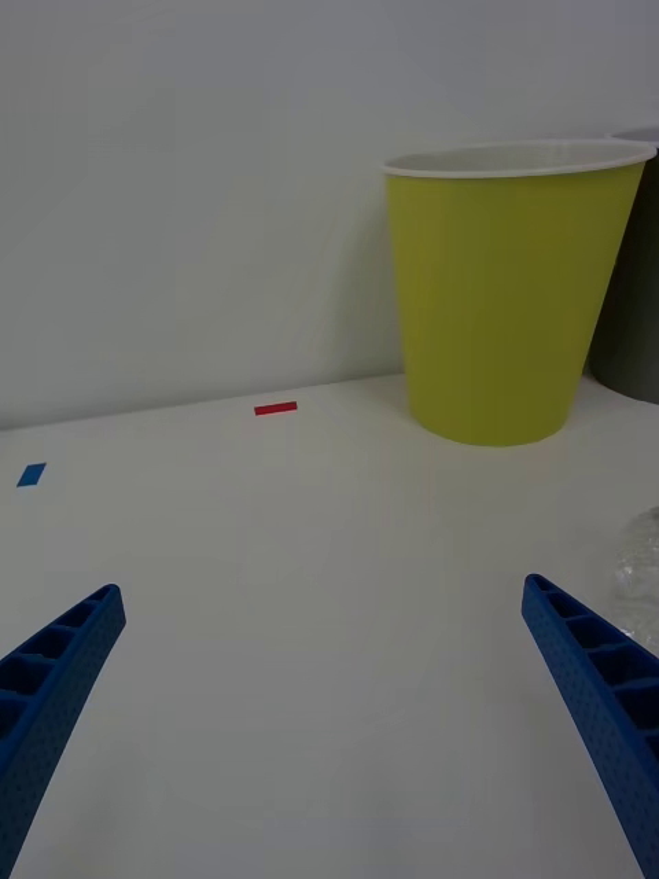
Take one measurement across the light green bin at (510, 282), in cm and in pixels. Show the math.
True span: about 28.1 cm
Opposite edges: (518, 142), (540, 439)
Apparent span = sqrt((540 - 518)^2 + (439 - 142)^2) = 298 px
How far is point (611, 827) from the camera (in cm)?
23.4
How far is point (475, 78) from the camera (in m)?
0.493
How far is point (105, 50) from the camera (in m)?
0.444
